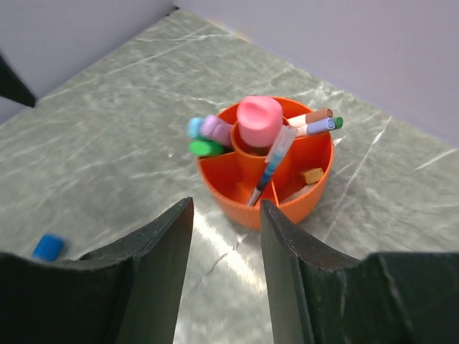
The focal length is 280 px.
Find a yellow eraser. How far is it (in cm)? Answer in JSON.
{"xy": [313, 175], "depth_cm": 32.5}
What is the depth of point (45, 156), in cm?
48.5
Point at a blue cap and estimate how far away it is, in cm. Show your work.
Position in the image: (50, 246)
Endpoints: (38, 242), (58, 254)
Size in pixels = sqrt((58 - 38)^2 + (254 - 242)^2) = 23 px
True size: about 3.0 cm
Distance = focal length * true size / size in pixels = 280 * 3.0 / 23 = 36.5 cm
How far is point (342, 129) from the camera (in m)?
0.421
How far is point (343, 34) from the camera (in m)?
0.400
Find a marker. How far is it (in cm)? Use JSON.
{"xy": [287, 134], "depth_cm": 24.6}
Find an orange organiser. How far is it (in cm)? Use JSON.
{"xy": [232, 175], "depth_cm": 34.7}
